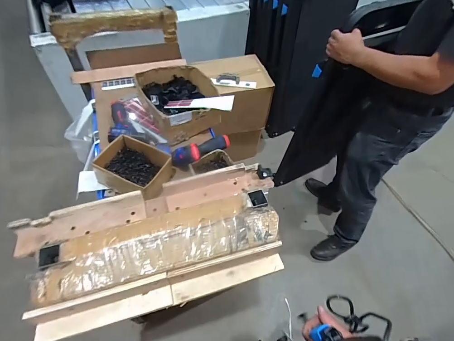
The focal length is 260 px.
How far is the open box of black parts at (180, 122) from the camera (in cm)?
104.5
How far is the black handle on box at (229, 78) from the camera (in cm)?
132.3
